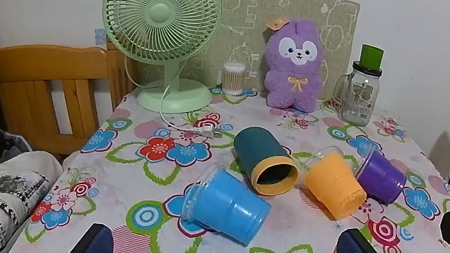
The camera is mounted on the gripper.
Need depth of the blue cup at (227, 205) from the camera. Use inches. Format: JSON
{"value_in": 11.0}

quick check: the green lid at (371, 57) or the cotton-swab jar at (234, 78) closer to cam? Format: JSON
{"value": "green lid"}

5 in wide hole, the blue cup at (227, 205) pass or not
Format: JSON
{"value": true}

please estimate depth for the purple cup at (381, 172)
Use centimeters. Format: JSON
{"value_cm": 34.7}

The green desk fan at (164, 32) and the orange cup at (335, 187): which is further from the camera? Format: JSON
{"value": "green desk fan"}

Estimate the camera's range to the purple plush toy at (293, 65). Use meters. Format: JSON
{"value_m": 0.575}

